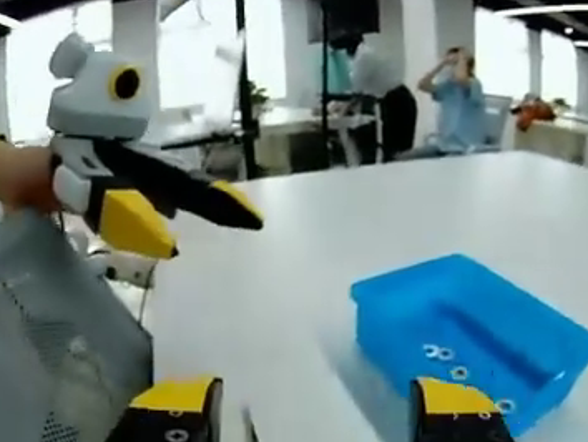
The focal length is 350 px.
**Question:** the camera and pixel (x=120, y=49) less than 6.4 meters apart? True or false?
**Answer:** True

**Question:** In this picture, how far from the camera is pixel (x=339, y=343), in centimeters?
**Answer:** 28.2 centimeters

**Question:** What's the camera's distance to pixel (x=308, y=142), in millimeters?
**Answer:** 2667 millimeters

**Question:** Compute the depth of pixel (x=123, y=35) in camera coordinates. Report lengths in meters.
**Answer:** 3.375 meters

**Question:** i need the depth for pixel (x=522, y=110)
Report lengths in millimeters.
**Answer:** 2379 millimeters

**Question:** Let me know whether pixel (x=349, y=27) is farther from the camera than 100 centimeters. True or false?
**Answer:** True

